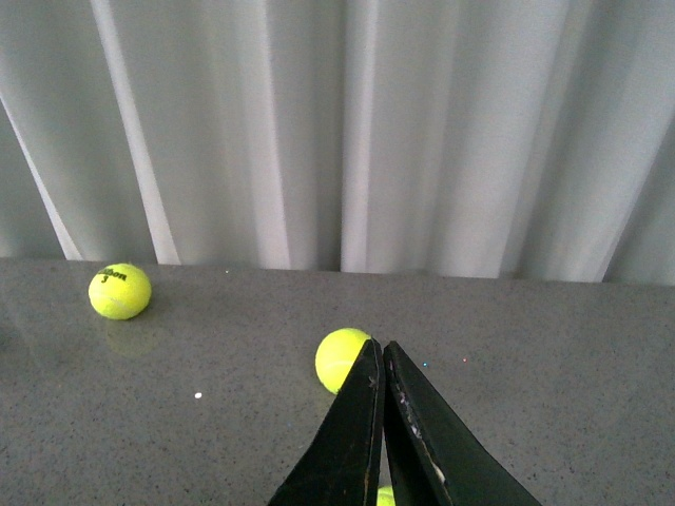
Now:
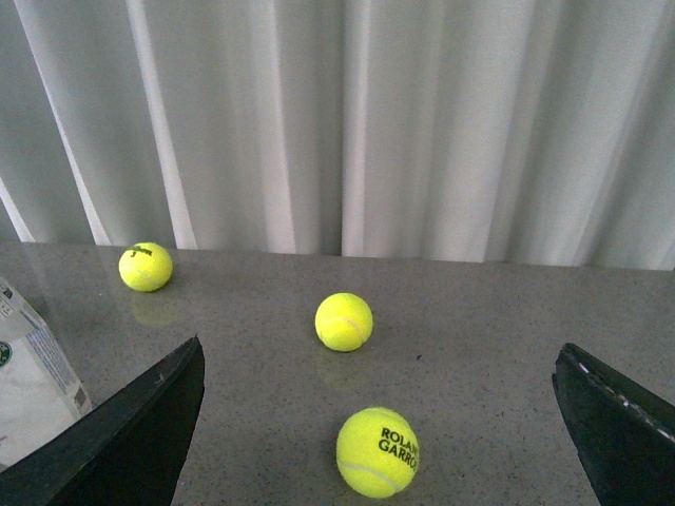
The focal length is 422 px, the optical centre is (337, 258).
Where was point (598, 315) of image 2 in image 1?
[629, 343]
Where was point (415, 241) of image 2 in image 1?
[421, 254]
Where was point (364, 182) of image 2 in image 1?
[368, 193]
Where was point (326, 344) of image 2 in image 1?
[327, 386]
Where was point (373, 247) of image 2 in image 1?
[377, 260]
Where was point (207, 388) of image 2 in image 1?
[191, 447]
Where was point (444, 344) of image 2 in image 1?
[462, 383]
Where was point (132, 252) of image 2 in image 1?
[103, 277]
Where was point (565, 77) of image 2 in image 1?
[599, 74]
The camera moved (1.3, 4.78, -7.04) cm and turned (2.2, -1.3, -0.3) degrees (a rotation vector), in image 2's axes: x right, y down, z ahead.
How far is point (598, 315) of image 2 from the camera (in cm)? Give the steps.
In image 1: (629, 343)
Lens distortion: small
With the camera's turn undone = (629, 343) rotated by (-2.2, 1.3, 0.3) degrees = (646, 363)
Shift in x = 646 − 598 = 48 px
Pixels from centre = 646 − 337 = 309 px
Depth = (focal length × move right − pixels from centre × move ahead) / shift = (422 × 1.3 − 309 × (-7.04)) / 48 = (548.6 − (-2175.36)) / 48 = 2723.96 / 48 = 56.7 cm
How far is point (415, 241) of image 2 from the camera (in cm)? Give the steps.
In image 1: (421, 254)
Lens distortion: small
With the camera's turn undone = (421, 254) rotated by (-2.2, 1.3, 0.3) degrees = (431, 271)
Shift in y = 271 − 241 = 30 px
Pixels from centre = 271 − 258 = 13 px
Depth = (focal length × move down − pixels from centre × move ahead) / shift = (422 × 4.78 − 13 × (-7.04)) / 30 = (2017.16 − (-91.52)) / 30 = 2108.68 / 30 = 70.3 cm
